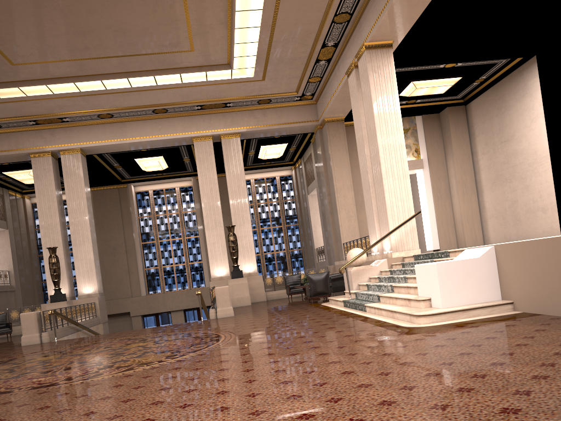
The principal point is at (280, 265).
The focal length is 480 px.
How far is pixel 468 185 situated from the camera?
60.1 feet

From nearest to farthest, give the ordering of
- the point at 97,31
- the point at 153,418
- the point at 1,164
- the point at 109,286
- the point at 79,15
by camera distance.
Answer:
the point at 153,418
the point at 79,15
the point at 97,31
the point at 1,164
the point at 109,286

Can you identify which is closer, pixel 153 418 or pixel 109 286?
pixel 153 418

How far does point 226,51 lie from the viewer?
13826 mm

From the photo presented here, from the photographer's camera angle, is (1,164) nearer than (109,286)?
Yes

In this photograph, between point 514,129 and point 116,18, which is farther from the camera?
point 514,129

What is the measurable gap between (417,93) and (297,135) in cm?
550

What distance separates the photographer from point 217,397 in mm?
4090

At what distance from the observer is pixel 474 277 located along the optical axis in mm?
7076

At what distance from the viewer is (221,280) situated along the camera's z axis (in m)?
17.6

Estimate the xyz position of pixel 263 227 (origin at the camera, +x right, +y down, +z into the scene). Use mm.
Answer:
(-883, -2016, 25499)

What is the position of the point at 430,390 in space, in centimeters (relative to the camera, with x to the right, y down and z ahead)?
(108, 89, 347)

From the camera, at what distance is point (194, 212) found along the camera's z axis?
25.1m

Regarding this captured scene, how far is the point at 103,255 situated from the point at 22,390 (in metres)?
19.1

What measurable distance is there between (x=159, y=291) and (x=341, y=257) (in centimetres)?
1094

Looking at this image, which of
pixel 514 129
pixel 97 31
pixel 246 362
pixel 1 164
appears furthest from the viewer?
pixel 1 164

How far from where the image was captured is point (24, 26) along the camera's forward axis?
1126 cm

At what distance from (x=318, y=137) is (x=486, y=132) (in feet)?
20.0

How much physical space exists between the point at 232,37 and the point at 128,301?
580 inches

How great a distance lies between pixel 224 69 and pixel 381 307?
9.84m

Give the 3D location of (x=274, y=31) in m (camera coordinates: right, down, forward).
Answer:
(-0.15, -6.20, 12.78)

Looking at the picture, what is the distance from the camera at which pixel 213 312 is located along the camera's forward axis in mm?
12595

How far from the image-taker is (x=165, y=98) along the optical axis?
16.4 meters
